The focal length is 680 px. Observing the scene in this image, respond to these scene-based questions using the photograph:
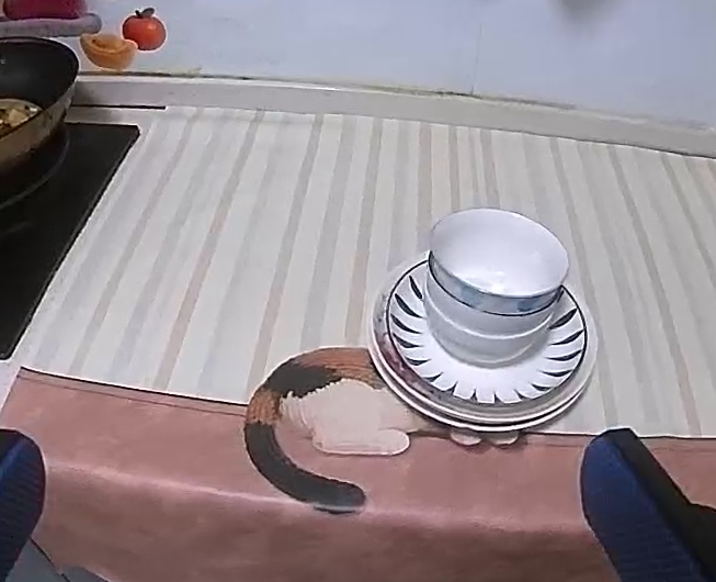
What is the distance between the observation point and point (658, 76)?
806 mm

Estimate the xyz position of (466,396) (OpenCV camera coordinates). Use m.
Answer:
(0.090, 0.088, 0.547)

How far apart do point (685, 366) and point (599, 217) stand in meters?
0.226

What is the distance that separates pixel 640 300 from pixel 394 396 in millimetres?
298

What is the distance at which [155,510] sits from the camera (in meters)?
0.511

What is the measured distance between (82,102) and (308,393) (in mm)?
590

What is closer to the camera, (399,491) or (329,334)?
(399,491)

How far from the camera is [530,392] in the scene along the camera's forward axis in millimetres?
550

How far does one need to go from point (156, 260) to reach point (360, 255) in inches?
8.35

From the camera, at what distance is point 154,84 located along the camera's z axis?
864 mm

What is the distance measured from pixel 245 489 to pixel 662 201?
0.616 metres

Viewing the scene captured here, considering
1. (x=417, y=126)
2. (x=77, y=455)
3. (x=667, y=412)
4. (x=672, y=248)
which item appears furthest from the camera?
(x=417, y=126)

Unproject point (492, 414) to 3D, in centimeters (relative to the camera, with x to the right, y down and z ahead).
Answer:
(10.9, 10.0, 53.0)

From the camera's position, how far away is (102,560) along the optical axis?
0.576m

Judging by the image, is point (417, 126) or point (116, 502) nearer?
point (116, 502)

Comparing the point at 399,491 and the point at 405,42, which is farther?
the point at 405,42

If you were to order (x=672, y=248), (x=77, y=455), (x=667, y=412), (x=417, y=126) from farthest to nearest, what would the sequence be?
(x=417, y=126), (x=672, y=248), (x=667, y=412), (x=77, y=455)

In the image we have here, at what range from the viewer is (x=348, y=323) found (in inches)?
24.86

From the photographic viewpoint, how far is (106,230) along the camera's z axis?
0.702 metres

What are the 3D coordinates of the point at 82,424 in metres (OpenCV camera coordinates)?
(-0.230, 0.116, 0.528)

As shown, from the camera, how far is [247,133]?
2.760ft

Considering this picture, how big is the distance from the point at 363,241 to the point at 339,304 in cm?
9.5

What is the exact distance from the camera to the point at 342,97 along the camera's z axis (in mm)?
861
